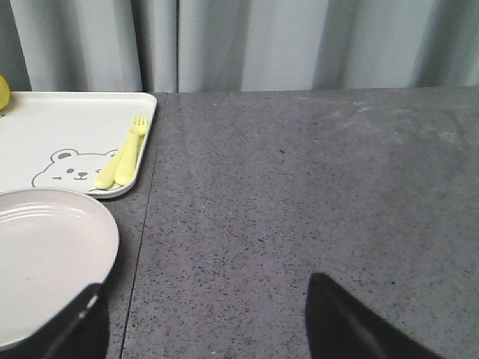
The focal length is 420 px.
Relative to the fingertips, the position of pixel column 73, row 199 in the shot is higher.
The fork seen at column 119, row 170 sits 41.8 centimeters from the gripper's fingertips.
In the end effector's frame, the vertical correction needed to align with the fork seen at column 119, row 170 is 8.2 centimeters down.
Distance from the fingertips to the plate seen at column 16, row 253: 36.0 centimeters.
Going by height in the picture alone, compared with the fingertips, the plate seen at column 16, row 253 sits higher.
